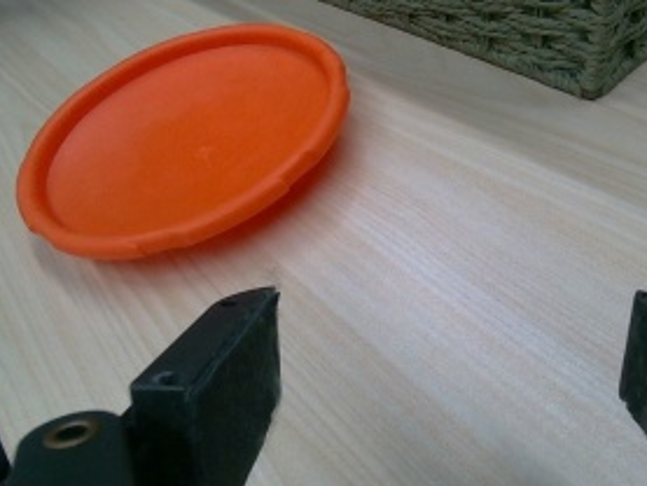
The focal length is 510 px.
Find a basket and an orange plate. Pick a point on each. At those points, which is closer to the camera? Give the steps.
Basket: at (571, 43), depth ≈ 20.5 cm
Orange plate: at (185, 136), depth ≈ 24.3 cm
Comparison: 20.5 < 24.3
Closer: basket
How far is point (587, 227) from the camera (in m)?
0.179
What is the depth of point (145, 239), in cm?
18.1
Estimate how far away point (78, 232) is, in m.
0.202
